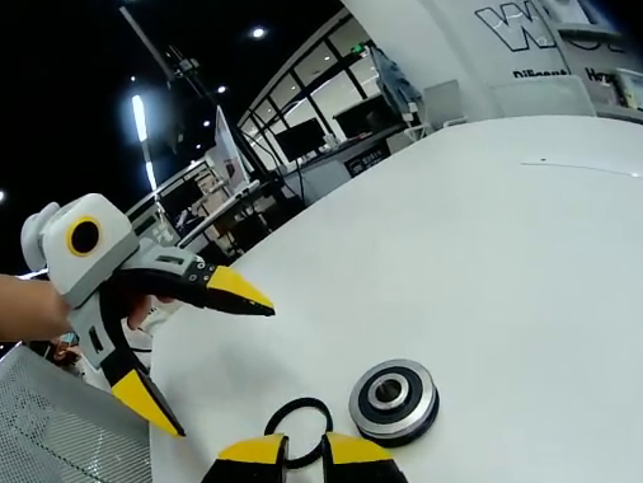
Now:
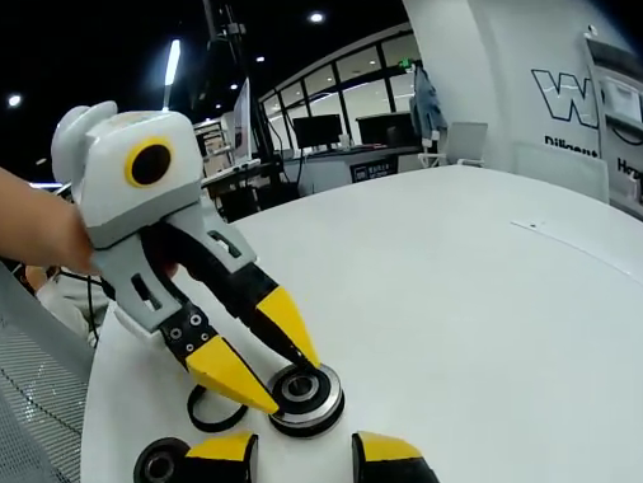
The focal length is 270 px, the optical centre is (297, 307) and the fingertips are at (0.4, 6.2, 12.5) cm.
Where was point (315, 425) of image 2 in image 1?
[414, 430]
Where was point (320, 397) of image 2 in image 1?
[413, 398]
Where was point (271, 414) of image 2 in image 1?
[361, 428]
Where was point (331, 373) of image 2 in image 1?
[418, 367]
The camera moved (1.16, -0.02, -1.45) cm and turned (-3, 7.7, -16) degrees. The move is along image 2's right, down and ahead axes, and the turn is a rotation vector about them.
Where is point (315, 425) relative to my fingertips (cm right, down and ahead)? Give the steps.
Match in image 1: (414, 430)
Lens distortion: too large to triangulate
Depth ≈ 12.5 cm
Right of the camera ≈ 0.9 cm
Down from the camera ≈ 5.9 cm
Offset = (right, down, depth) - fingertips = (0.9, 5.9, 12.5) - (0.4, 6.2, 12.5) = (0.5, -0.3, 0.0) cm
Would closing now pinch that exact spot? yes
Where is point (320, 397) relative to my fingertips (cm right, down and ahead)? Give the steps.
Match in image 1: (413, 398)
Lens distortion: too large to triangulate
Depth ≈ 13.1 cm
Right of the camera ≈ 1.2 cm
Down from the camera ≈ 4.5 cm
Offset = (right, down, depth) - fingertips = (1.2, 4.5, 13.1) - (0.4, 6.2, 12.5) = (0.8, -1.7, 0.6) cm
Would closing now pinch that exact spot? maybe
